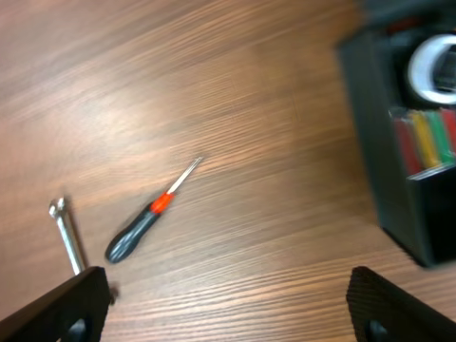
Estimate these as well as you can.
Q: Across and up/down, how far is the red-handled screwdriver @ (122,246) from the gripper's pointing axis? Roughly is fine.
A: left 0.11 m and down 0.13 m
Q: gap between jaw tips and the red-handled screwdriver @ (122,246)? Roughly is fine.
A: about 0.24 m
